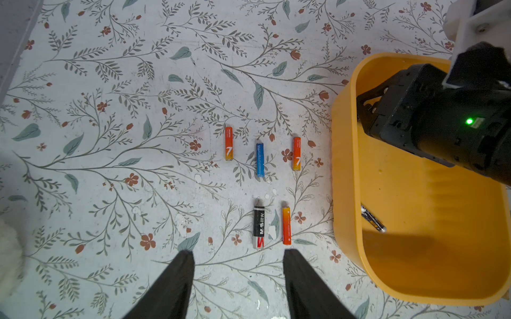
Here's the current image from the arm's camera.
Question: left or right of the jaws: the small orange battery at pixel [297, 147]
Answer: right

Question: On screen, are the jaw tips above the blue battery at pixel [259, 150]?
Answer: no

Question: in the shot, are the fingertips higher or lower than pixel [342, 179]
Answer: lower

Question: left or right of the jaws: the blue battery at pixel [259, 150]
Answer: right

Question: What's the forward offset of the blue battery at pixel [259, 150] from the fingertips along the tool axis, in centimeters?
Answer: 15.6 cm

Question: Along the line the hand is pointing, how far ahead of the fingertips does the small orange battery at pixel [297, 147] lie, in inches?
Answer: 6.3 in

